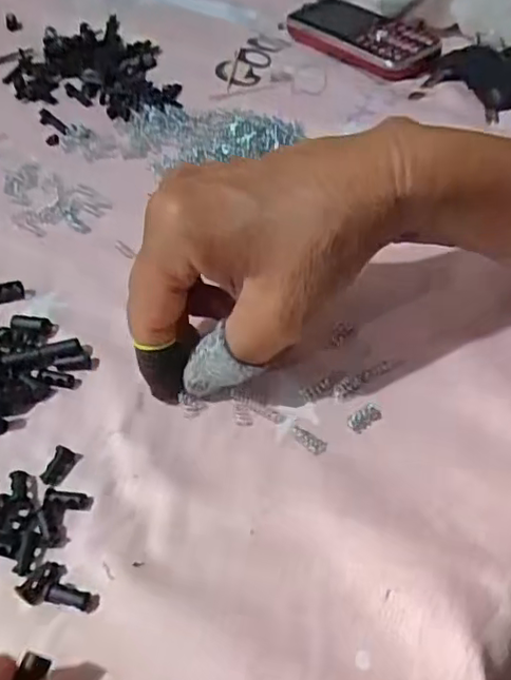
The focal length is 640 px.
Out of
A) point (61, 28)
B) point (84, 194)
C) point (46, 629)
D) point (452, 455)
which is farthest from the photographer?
point (61, 28)

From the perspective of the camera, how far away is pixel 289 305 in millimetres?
246

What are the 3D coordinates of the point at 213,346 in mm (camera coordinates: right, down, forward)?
(-17, 3, 262)

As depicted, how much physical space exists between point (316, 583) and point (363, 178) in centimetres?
14.6

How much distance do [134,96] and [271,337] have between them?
29.5 cm

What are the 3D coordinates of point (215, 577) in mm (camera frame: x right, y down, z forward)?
(-15, 88, 229)

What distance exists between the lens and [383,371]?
288 mm

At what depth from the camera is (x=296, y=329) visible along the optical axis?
9.89 inches

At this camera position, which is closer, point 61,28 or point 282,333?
point 282,333

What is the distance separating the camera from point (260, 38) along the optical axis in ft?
1.685

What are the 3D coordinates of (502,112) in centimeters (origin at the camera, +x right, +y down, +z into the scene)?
(15.9, -14.4, 42.0)

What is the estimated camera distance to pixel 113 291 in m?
0.345

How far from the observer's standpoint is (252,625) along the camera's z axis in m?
0.216

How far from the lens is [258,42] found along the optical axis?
0.506m

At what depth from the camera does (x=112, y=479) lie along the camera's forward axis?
0.871 ft

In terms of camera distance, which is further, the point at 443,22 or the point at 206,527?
the point at 443,22

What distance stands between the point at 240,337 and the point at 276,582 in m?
0.094

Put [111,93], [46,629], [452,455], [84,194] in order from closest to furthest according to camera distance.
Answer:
[46,629] → [452,455] → [84,194] → [111,93]

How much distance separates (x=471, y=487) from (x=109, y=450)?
0.151 m

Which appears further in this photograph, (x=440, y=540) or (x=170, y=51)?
(x=170, y=51)

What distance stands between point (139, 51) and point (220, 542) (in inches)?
16.20

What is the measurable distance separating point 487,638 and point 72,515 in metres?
0.163

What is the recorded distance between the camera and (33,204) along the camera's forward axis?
40.4cm
